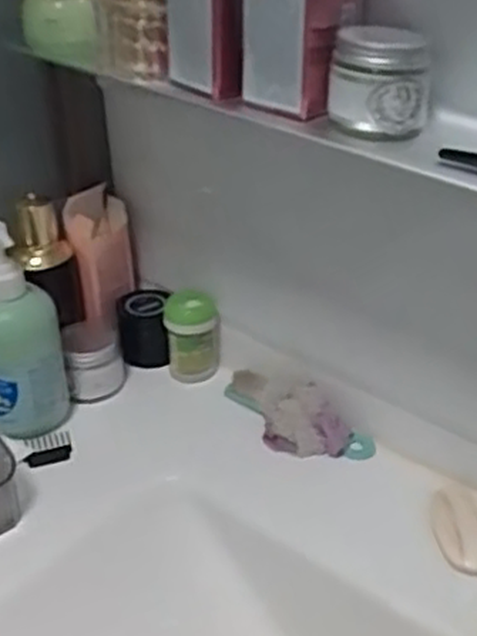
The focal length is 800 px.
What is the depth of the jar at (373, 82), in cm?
49.0
